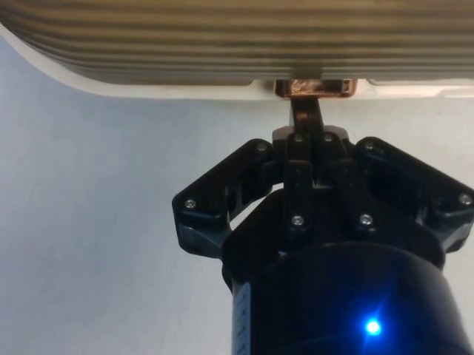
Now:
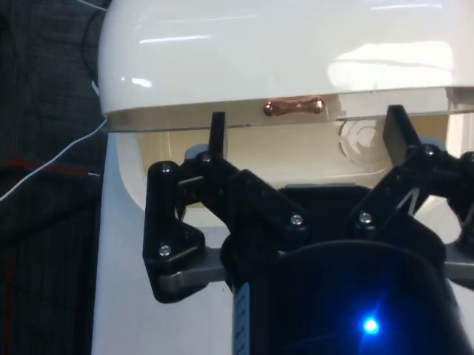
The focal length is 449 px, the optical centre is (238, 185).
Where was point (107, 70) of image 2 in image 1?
out of view
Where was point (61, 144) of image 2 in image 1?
out of view
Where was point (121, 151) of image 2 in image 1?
out of view
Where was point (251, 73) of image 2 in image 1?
out of view
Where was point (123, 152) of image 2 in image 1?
out of view
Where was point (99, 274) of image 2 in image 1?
out of view
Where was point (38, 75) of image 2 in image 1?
out of view
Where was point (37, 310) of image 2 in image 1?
out of view
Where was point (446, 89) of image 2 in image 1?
out of view
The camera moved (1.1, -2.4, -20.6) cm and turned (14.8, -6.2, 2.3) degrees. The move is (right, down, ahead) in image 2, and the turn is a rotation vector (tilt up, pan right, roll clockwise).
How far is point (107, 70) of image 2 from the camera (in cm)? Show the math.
Same point in image 1: out of view, so can't triangulate
Depth ≈ 33.5 cm
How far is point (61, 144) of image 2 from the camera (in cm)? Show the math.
Same point in image 1: out of view, so can't triangulate
Depth ≈ 146.1 cm
